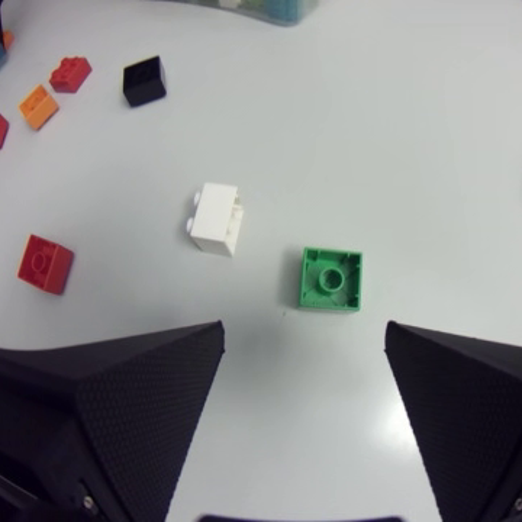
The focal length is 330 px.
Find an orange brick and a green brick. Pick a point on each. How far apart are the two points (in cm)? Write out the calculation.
Orange brick: pixel (39, 106), depth: about 19.7 cm
Green brick: pixel (329, 282), depth: about 18.0 cm
Difference across the image: about 28.4 cm
Depth difference = 19.7 - 18.0 = 1.7 cm
Distance = sqrt(difference across the image^2 + depth difference^2) = sqrt(28.4^2 + 1.7^2) = 28.5 cm
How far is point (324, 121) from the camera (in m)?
0.227
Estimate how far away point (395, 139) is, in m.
0.226
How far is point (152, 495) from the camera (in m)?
0.060
